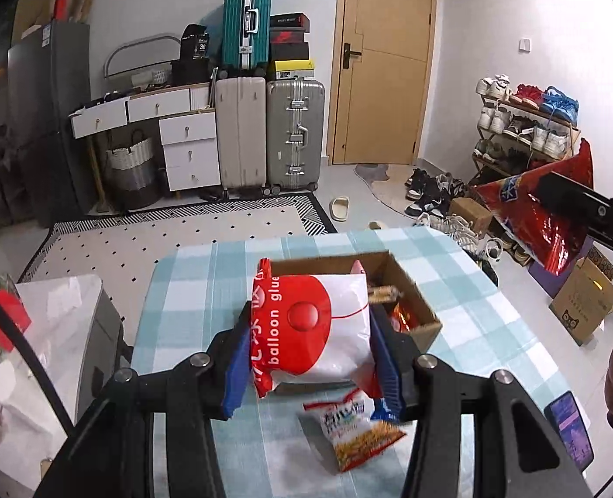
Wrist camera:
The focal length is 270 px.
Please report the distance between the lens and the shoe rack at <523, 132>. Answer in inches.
54.0 inches.

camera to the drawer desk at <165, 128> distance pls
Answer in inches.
63.4 inches.

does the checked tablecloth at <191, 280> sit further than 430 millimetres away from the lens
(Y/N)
Y.

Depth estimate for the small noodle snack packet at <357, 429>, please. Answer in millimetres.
288 millimetres.

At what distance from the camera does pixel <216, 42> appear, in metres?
1.548 metres.

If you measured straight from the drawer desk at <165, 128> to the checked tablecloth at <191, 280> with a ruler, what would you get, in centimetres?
163.0 centimetres.

